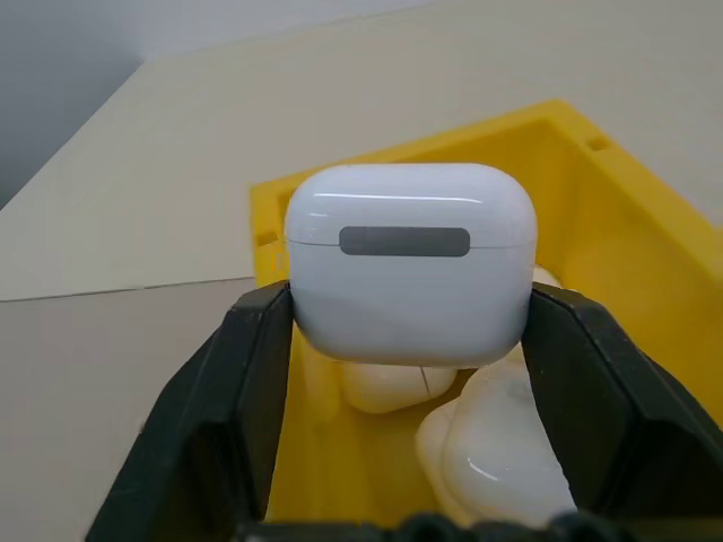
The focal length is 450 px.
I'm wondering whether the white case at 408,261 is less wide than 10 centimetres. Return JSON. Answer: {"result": true}
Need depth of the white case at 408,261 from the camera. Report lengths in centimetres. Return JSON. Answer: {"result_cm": 8.5}
